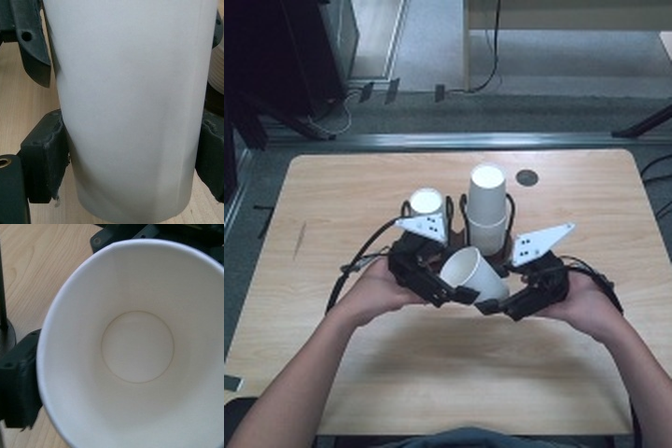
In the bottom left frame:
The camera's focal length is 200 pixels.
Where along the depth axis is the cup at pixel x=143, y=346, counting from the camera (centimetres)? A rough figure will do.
12 cm or so.
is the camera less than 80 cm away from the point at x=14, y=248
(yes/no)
yes
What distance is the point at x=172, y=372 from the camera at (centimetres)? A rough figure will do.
It's roughly 11 cm from the lens.
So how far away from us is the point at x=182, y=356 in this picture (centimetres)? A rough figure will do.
About 10 cm.
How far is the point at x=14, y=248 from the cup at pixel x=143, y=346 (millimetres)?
I get 298 mm.
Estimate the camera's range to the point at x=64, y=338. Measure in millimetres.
About 76 mm.
